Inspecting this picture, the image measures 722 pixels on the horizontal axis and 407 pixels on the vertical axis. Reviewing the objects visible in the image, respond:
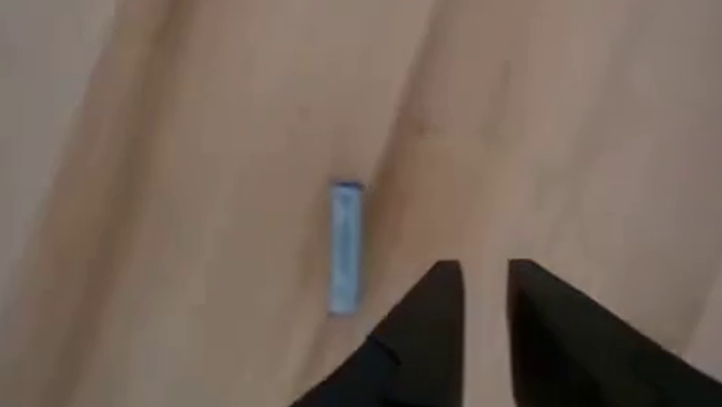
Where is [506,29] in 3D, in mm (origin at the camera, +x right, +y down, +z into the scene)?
(50, -60, 207)

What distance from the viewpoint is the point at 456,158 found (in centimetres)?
20.9

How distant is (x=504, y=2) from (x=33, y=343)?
0.186 meters

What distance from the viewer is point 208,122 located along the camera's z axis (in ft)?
0.651

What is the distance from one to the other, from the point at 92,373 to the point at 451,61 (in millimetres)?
152

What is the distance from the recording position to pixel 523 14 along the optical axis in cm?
20.7

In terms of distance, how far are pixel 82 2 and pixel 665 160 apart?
0.668 ft

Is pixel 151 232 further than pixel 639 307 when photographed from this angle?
No

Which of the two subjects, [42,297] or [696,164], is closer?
[42,297]

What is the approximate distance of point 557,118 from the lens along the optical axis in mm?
212

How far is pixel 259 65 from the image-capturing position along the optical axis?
199 mm

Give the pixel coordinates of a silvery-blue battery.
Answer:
(346, 246)

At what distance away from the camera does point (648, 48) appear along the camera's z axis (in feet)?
0.701

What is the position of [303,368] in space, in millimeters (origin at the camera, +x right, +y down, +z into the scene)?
(-19, 54, 209)

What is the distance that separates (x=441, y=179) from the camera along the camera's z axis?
0.209m

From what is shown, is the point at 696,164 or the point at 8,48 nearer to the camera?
the point at 8,48

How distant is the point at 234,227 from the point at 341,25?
0.074 m

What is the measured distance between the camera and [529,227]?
215 millimetres
